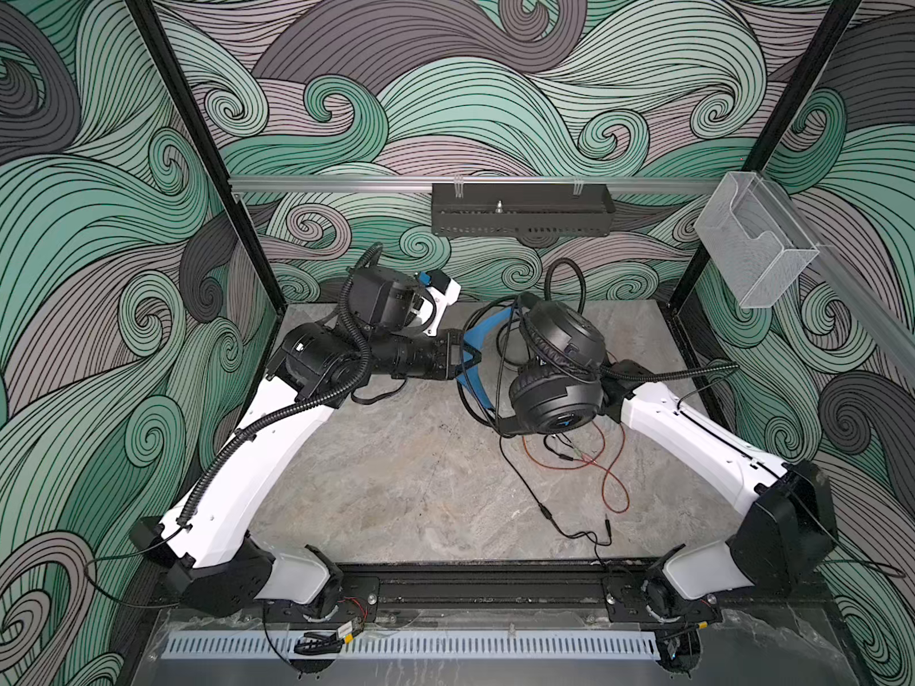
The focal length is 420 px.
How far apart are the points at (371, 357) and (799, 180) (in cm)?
94.4
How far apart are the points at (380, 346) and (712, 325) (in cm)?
101.1
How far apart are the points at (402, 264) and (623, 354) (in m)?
0.672
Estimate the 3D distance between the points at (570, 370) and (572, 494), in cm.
55.0
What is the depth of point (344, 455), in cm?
93.5
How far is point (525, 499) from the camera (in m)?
0.875
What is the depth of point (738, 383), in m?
1.022
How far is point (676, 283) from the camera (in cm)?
124.0
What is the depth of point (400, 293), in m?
0.454
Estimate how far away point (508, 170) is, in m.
0.977
